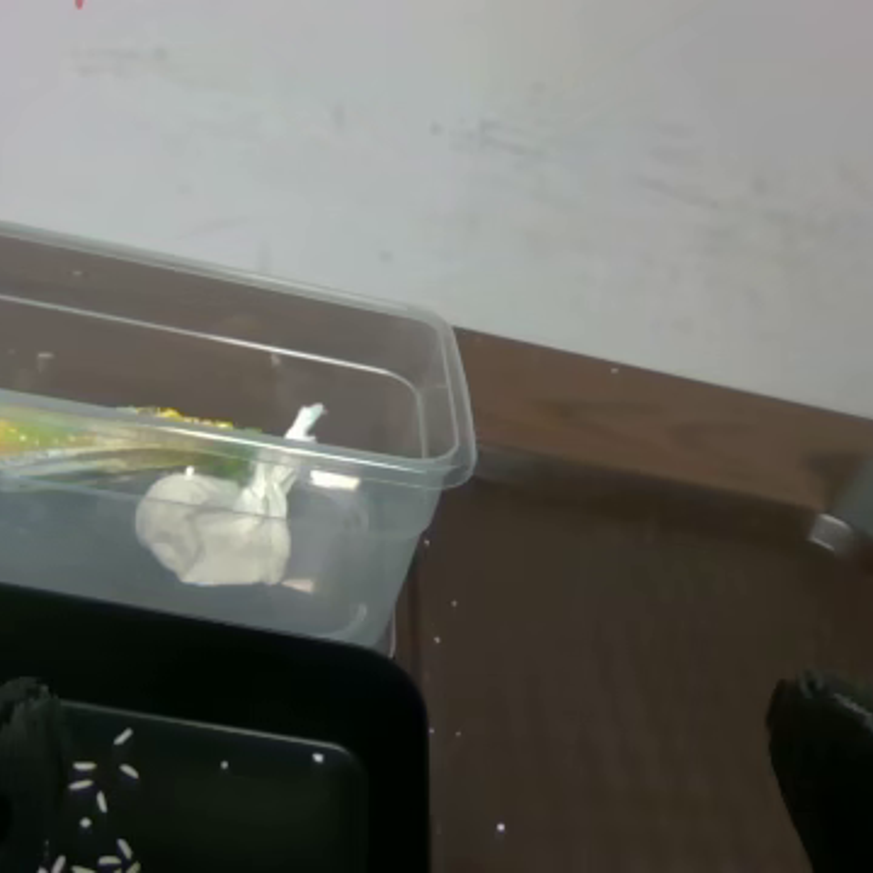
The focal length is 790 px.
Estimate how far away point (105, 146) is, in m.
0.555
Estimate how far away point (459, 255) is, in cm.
60.2
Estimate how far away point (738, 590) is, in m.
0.415
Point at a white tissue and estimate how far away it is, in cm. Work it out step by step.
Pixel: (209, 522)
Edge pixels: (136, 527), (284, 521)
Size in pixels = √((284 − 136)² + (527 − 521)²) = 148 px
Actual size ≈ 5.0 cm
Depth = focal length × actual size ÷ size in pixels = 790 × 5.0 ÷ 148 = 26.7 cm
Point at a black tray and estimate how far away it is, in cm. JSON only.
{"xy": [275, 750], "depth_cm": 27.1}
